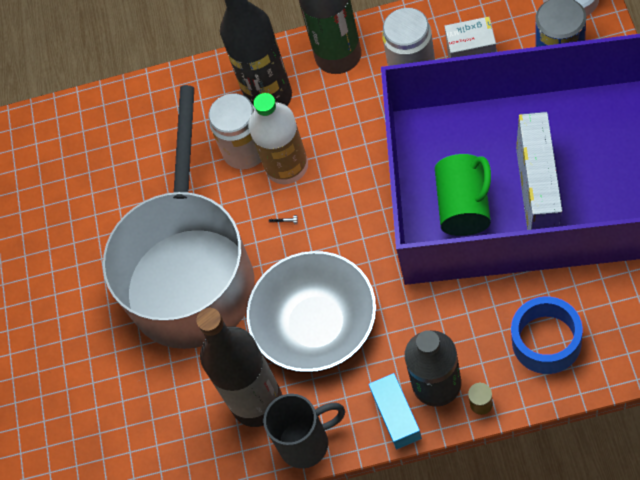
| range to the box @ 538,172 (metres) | 1.85 |
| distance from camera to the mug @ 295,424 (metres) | 1.84 |
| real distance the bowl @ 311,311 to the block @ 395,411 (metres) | 0.21 |
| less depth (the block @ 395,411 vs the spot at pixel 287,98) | block @ 395,411 |
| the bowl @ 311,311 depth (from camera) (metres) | 1.92 |
